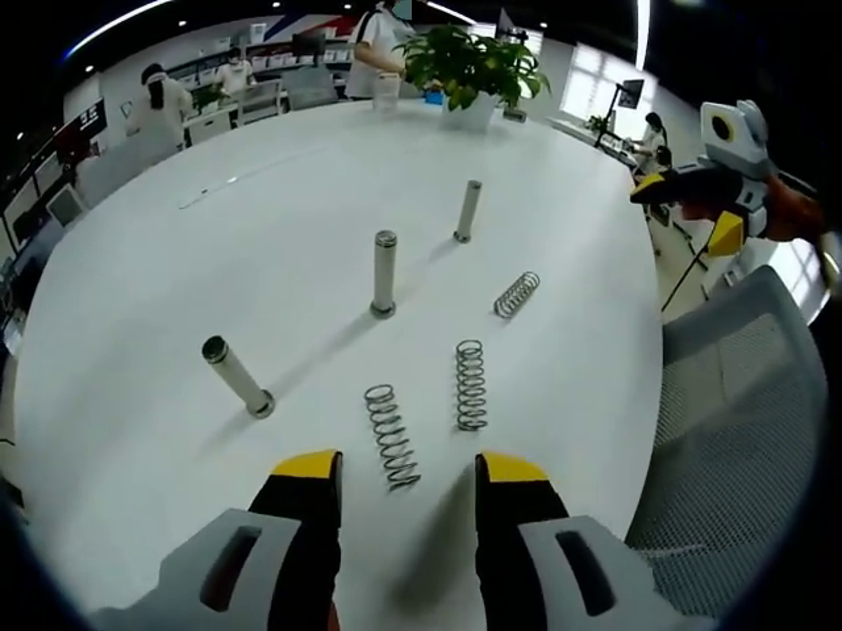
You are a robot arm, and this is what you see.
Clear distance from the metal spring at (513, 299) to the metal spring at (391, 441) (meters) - 0.091 m
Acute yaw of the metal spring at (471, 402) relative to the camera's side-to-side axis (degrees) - 87 deg
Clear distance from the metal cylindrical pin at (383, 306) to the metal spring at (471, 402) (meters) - 0.047 m
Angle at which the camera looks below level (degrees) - 49 deg
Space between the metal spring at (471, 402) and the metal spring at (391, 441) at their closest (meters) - 0.027 m
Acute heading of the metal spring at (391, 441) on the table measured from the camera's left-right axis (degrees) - 71 deg
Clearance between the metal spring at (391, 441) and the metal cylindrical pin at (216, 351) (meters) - 0.050 m
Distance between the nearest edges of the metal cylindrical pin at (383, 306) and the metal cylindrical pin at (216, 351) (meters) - 0.083 m
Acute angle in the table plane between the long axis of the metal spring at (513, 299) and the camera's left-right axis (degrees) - 47 deg
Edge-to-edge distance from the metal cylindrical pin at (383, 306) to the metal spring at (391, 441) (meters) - 0.049 m
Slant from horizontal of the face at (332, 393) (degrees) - 0 deg
